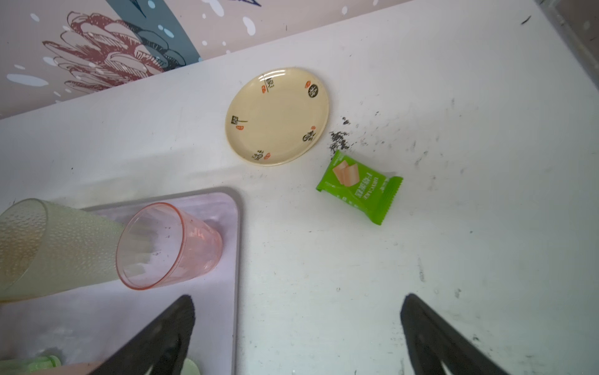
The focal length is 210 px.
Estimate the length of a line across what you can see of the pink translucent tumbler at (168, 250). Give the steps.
Real size ≈ 7.4 cm
Edges: (158, 202), (175, 282)
Size in the image = sqrt((175 - 158)^2 + (282 - 202)^2) = 82 px
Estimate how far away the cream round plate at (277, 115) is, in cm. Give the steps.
Real size ≈ 15.0 cm
Edges: (228, 141), (326, 92)
Size in the image = sqrt((326 - 228)^2 + (141 - 92)^2) = 110 px
Depth = focal length * real size / size in the image = 210 * 15.0 / 110 = 28.6 cm
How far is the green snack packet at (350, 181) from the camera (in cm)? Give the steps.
Real size ≈ 7.8 cm
Edges: (326, 169), (391, 202)
Size in the image = sqrt((391 - 326)^2 + (202 - 169)^2) = 73 px
Depth = focal length * real size / size in the image = 210 * 7.8 / 73 = 22.4 cm
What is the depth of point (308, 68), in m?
0.329
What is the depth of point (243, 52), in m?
0.380
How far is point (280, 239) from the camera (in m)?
0.250
